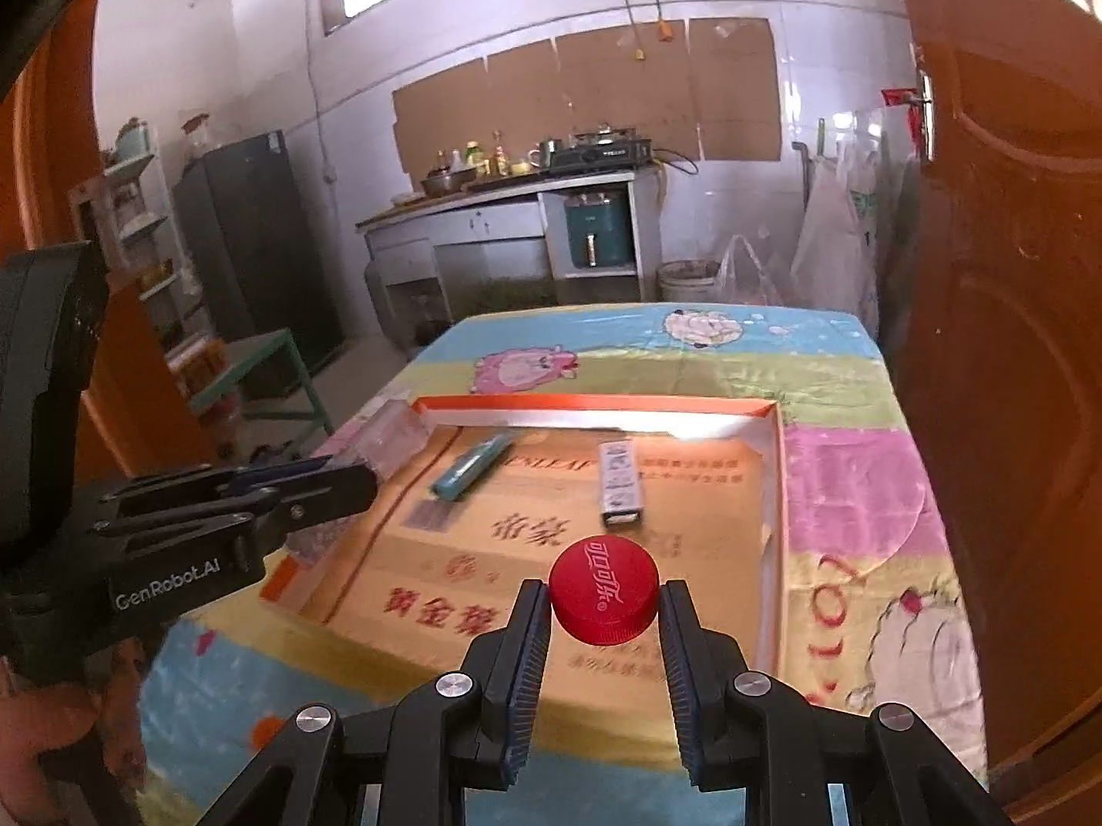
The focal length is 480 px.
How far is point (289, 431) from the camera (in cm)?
172.3
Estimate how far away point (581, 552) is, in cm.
12.7
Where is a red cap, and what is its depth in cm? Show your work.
Pixel: (606, 581)
Endpoints: (603, 535), (603, 645)
Apparent size = 645 - 535 = 110 px
Physical size ≈ 3.0 cm
Distance from the camera = focal length × physical size / apparent size = 480 × 3.0 / 110 = 13.1 cm
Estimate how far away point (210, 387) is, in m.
1.054
